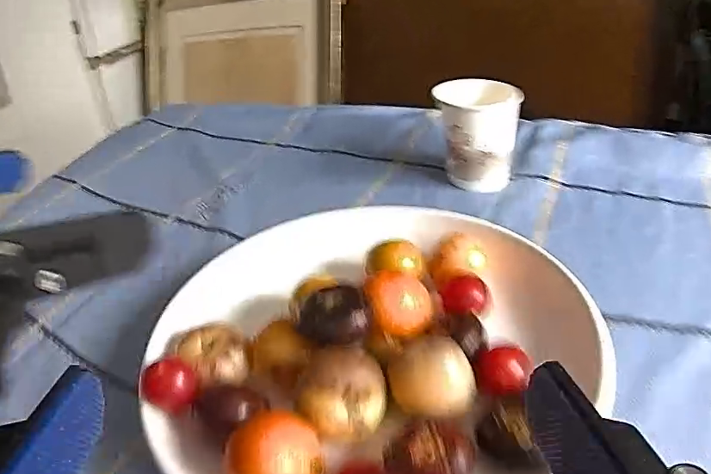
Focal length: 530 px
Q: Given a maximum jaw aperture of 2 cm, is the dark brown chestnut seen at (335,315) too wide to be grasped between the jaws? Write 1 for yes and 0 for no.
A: 1
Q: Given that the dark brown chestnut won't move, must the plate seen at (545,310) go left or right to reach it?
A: left
